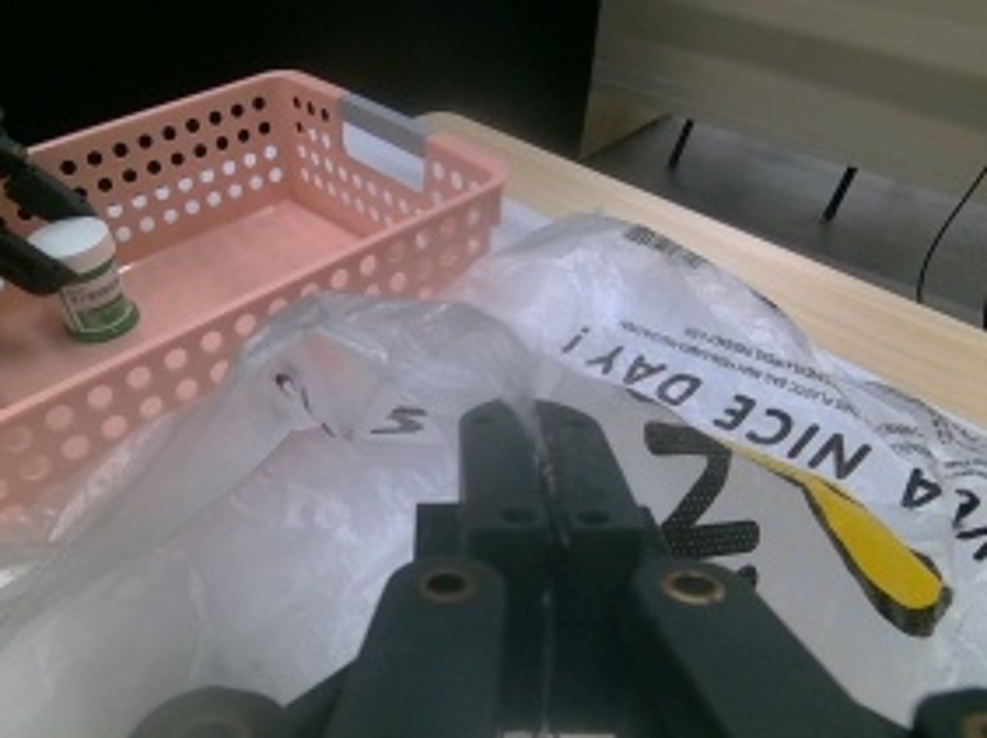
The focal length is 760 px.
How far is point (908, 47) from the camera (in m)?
1.22
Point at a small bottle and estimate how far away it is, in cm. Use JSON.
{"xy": [75, 239], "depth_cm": 38.2}
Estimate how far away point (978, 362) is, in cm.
38.2
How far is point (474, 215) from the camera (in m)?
0.35
